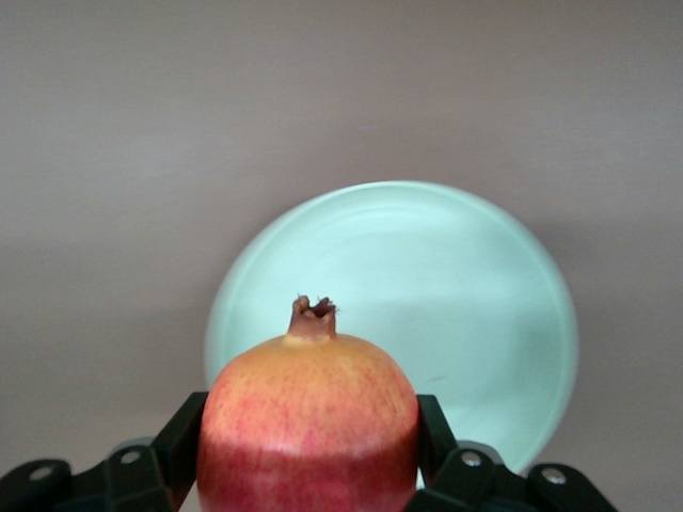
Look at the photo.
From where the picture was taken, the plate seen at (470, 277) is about 275 millimetres away.
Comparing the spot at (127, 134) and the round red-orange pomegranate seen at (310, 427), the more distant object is the spot at (127, 134).
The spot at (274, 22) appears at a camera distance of 258 millimetres.
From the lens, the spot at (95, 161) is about 271 millimetres away.
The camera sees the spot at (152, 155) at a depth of 270 millimetres.
